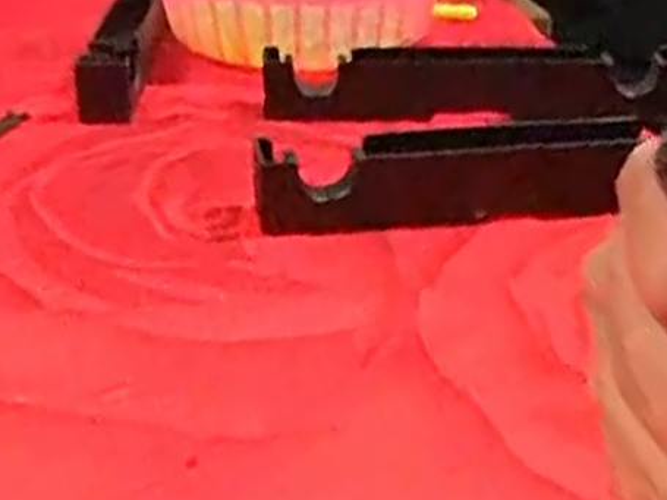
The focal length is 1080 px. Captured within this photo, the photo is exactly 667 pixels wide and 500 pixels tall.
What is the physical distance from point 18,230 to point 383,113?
181 millimetres

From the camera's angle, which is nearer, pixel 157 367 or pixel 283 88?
pixel 157 367

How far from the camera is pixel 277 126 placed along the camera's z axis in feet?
1.600

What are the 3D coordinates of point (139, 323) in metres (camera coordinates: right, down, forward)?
(-0.059, 0.022, 0.331)

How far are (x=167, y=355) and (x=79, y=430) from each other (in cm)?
3.8

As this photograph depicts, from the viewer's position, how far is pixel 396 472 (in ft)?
0.898

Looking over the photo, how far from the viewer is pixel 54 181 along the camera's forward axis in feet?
1.417

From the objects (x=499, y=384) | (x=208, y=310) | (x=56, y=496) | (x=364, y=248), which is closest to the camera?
(x=56, y=496)

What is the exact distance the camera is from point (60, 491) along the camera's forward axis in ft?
0.869

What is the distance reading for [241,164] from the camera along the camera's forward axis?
452mm

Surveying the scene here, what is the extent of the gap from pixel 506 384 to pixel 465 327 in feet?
0.092

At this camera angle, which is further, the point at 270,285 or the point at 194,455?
the point at 270,285

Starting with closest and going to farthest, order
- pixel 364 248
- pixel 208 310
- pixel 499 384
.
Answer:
pixel 499 384 < pixel 208 310 < pixel 364 248

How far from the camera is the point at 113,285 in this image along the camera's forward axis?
0.355 m

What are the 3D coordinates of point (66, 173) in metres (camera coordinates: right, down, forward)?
(-0.108, -0.031, 0.436)

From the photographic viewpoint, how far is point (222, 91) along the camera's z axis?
0.537 metres

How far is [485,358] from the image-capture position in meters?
0.311

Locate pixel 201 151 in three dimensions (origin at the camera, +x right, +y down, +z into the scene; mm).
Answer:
(-58, -43, 467)

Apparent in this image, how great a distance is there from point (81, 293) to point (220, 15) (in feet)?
0.782

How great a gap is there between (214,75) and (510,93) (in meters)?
0.155

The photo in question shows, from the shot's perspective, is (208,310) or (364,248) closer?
(208,310)

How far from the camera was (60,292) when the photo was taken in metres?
0.347

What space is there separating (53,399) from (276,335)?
67mm
